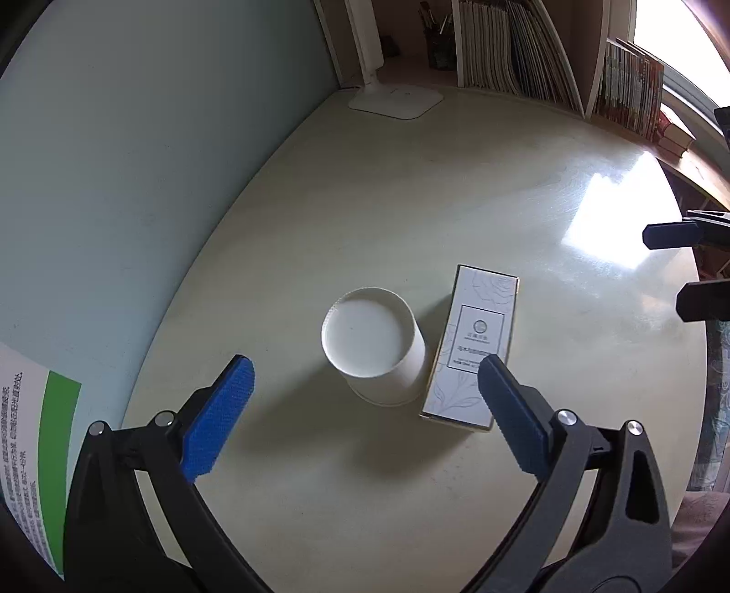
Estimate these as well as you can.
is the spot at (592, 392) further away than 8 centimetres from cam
yes
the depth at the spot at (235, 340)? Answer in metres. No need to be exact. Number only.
0.26
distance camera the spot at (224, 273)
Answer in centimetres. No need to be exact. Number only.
31
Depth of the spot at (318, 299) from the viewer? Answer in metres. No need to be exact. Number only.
0.27
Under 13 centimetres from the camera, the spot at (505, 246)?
no
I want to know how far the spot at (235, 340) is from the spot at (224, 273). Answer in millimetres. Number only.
92
